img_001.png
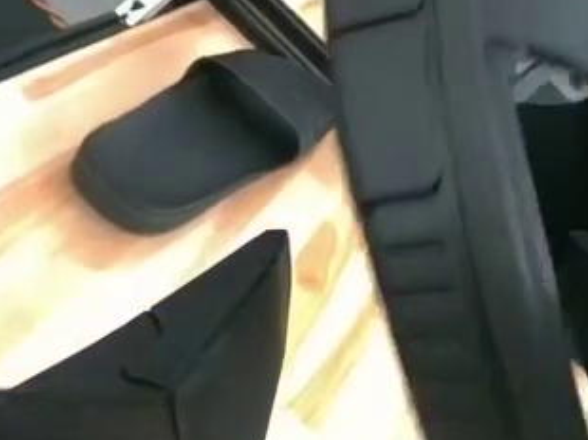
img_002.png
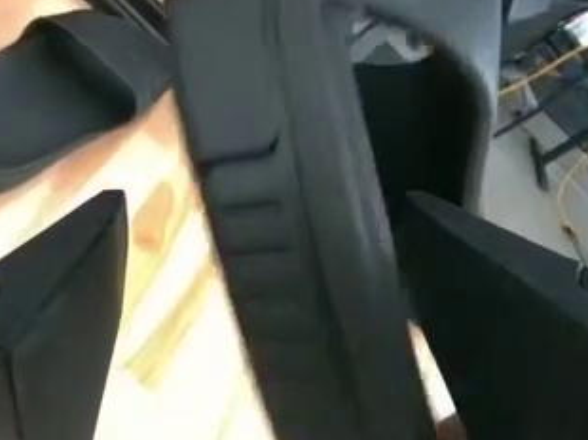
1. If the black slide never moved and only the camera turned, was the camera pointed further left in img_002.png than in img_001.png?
No
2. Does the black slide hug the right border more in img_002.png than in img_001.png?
No
